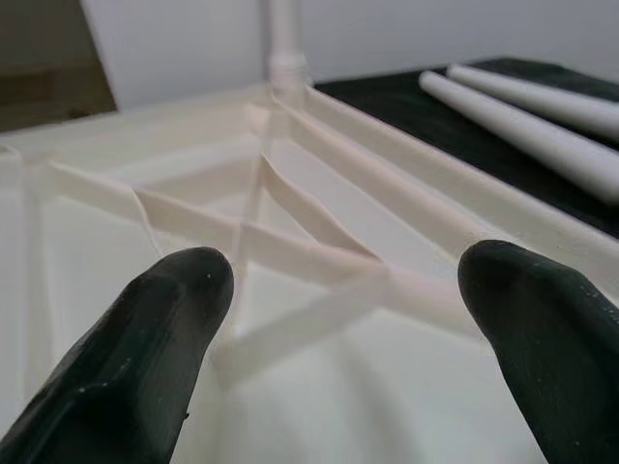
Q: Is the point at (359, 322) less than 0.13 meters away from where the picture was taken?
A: No.
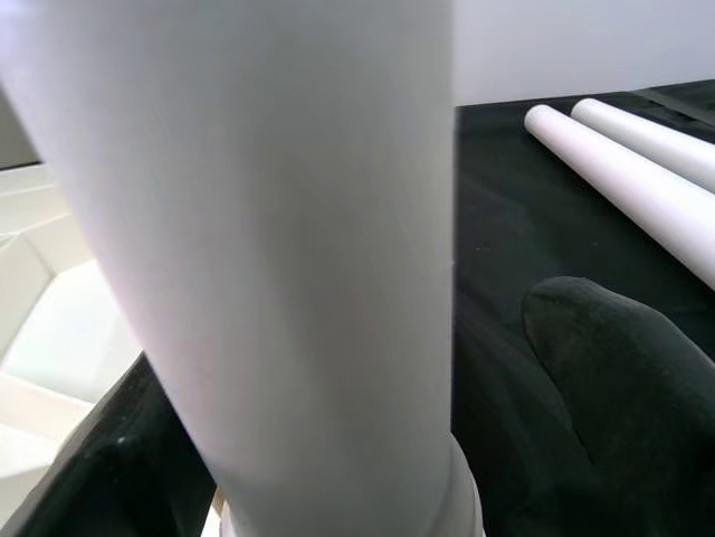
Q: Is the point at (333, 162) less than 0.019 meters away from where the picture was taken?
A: No.
